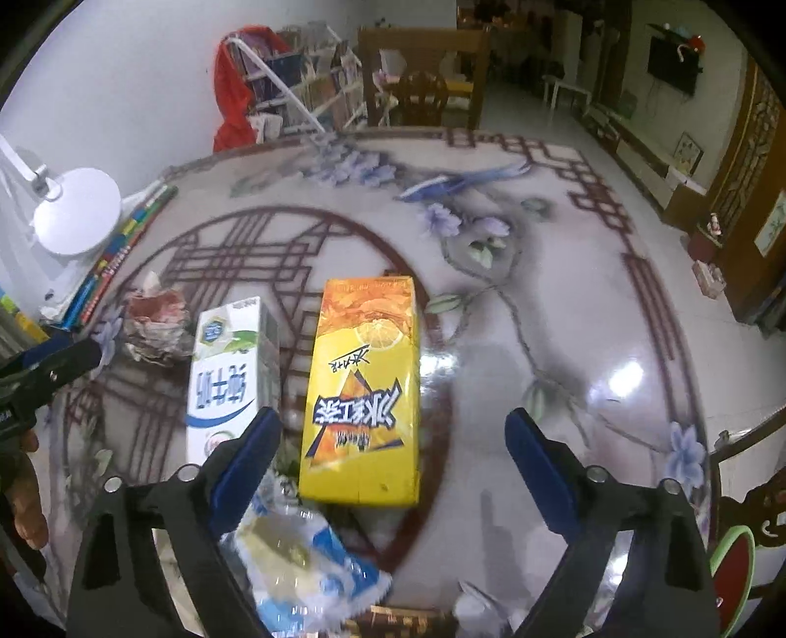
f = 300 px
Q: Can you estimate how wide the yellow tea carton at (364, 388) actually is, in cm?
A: 5.8 centimetres.
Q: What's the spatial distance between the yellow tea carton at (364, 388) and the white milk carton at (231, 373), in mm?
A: 80 millimetres.
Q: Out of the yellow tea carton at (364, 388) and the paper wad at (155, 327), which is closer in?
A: The yellow tea carton.
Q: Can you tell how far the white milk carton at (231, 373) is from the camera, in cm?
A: 15.8 centimetres.
